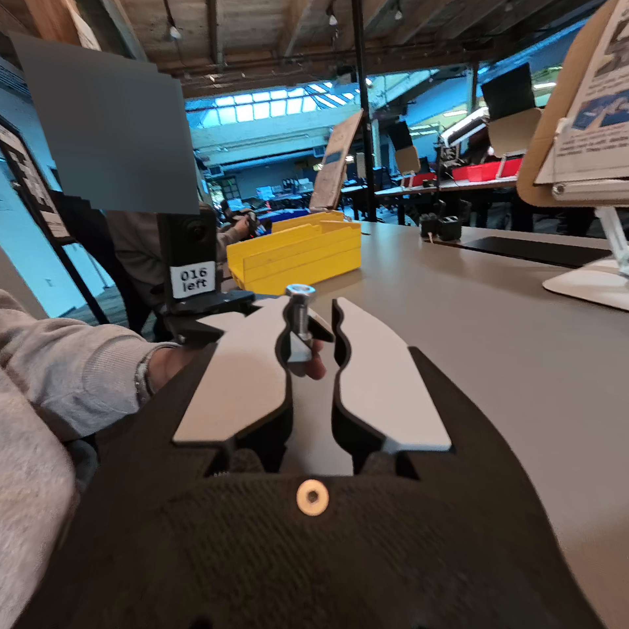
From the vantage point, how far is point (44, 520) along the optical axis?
0.605 feet

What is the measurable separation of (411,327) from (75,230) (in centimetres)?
112.9

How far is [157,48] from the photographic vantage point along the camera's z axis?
4309 mm

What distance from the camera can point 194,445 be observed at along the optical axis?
63 millimetres

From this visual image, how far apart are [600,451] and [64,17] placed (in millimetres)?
2365

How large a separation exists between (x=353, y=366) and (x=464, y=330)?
0.312 m

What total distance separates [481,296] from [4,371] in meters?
0.583

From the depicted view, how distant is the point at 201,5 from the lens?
370.9cm

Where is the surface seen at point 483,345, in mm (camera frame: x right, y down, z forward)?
(196, 36, 306)

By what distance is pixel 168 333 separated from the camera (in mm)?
1173

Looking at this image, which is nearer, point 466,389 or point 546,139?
point 466,389

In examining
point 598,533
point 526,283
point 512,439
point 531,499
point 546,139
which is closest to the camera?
point 531,499

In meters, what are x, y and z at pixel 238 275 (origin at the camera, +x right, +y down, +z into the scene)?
(-0.169, -0.086, 0.588)

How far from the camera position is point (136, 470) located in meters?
0.058

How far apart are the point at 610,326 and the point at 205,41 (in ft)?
21.362

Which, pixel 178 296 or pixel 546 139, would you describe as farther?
pixel 546 139

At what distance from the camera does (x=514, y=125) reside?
1.623 m

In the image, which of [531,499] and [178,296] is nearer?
[531,499]

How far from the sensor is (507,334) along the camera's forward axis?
31.7 centimetres

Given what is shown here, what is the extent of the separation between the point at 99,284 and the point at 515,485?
17.889 feet

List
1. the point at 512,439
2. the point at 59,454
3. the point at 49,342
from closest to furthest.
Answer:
the point at 512,439 → the point at 59,454 → the point at 49,342

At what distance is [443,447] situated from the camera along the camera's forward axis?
0.064m

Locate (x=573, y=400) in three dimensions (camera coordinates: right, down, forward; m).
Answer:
(0.218, 0.072, 0.223)
